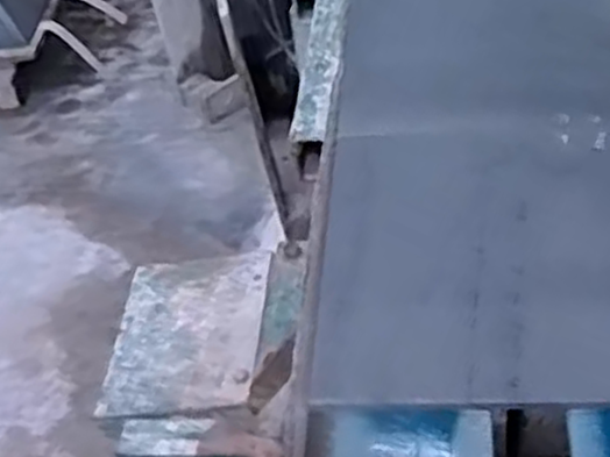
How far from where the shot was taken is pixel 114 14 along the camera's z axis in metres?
2.375

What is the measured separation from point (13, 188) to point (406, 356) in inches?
62.29

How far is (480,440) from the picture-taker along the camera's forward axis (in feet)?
2.043

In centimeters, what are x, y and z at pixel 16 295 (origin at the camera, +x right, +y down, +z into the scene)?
(-57.8, 13.5, 179.5)

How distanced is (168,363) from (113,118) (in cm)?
110.7

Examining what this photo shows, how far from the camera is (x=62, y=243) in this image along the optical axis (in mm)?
1878

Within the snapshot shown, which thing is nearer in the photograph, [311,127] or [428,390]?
[428,390]

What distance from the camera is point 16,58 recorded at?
2.089 metres

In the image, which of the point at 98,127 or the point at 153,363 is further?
the point at 98,127

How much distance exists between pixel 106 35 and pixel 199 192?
2.256ft

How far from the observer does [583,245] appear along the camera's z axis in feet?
2.339

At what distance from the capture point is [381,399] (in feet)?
2.133

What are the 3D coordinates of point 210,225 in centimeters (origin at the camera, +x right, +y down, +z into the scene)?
(-20.2, -0.8, 187.7)

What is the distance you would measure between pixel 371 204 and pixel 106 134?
145.4cm

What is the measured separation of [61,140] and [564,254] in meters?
1.647

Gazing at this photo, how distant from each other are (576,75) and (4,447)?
3.836 feet

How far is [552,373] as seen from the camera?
0.635 meters

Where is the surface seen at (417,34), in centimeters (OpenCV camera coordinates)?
(12.6, -21.8, 96.6)

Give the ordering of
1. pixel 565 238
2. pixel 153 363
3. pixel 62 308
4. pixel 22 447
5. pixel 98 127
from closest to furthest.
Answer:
pixel 565 238
pixel 153 363
pixel 22 447
pixel 62 308
pixel 98 127

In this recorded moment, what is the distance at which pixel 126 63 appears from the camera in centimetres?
227.2

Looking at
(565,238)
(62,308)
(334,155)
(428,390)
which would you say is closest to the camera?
(428,390)

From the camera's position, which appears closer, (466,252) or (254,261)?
(466,252)

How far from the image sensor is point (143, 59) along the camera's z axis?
2.277 metres
